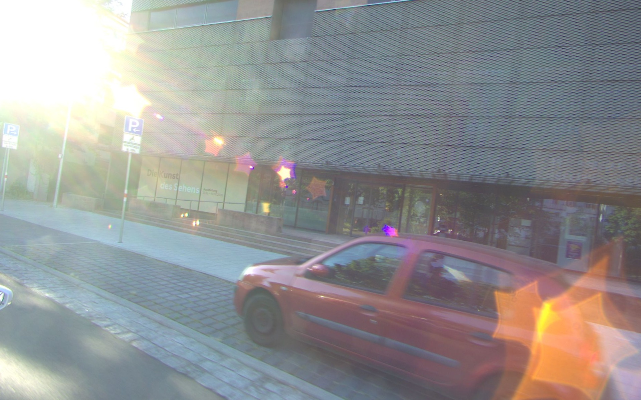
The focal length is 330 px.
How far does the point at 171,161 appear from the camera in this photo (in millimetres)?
18172

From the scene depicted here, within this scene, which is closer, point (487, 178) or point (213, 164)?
point (487, 178)

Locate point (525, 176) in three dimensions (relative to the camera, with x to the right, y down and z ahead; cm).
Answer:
(679, -106, 1100)

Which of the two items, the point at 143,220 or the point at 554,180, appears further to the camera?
the point at 143,220

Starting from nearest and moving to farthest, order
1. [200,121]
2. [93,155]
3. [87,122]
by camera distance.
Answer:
[200,121] → [87,122] → [93,155]

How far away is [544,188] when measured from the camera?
11.0 metres

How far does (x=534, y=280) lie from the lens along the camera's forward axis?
2484 mm

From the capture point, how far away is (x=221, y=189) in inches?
657

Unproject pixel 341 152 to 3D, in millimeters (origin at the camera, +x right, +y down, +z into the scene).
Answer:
(792, -2238, 13543)

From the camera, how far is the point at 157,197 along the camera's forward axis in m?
18.4

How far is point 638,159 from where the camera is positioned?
32.7 ft

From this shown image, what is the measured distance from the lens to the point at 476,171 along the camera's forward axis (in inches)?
455

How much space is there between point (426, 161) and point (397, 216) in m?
2.70

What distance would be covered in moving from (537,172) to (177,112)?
53.5 feet

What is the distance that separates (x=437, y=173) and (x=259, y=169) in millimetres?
9168

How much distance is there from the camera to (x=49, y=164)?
18.4m

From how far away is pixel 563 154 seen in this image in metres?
10.6

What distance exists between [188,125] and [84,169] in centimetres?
978

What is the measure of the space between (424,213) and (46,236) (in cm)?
1234

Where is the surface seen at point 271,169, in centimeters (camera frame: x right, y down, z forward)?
(-239, -181, 1564)

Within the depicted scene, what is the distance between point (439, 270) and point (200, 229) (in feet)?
35.4

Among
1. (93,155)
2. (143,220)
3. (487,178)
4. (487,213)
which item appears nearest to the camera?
(487,178)
